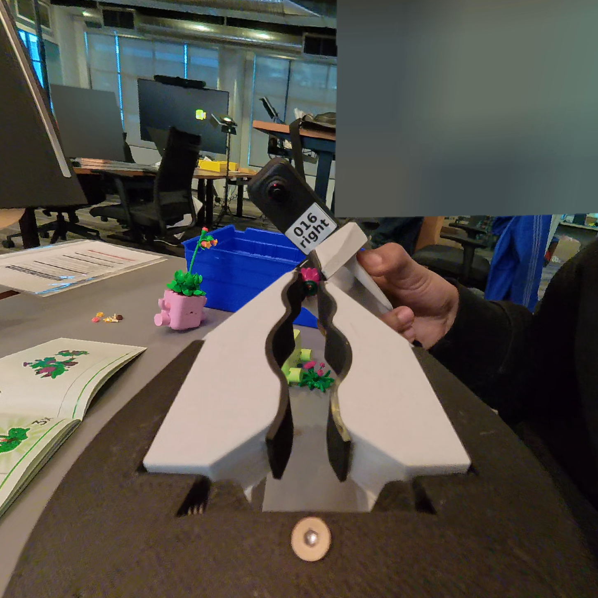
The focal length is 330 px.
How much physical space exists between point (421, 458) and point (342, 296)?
6.4cm

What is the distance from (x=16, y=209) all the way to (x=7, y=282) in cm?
20.6

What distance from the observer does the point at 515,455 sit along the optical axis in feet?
0.205

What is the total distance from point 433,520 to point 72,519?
0.060 metres

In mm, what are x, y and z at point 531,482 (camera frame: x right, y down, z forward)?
(43, 34, 58)

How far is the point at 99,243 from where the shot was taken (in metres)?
0.803

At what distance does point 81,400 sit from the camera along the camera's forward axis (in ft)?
0.994

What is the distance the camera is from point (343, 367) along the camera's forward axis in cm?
9.8

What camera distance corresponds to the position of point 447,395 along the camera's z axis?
76mm

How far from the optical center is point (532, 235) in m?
1.602

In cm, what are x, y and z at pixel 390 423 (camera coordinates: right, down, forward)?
(2.0, 2.7, 7.0)

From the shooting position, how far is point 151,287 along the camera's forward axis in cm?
60.2

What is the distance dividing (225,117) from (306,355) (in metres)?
4.018

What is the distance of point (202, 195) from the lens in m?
4.332

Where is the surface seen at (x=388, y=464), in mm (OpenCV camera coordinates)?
(18, 33, 63)

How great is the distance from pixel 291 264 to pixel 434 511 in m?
0.439

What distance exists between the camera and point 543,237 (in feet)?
5.340

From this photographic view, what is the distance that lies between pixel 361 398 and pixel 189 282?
408 mm
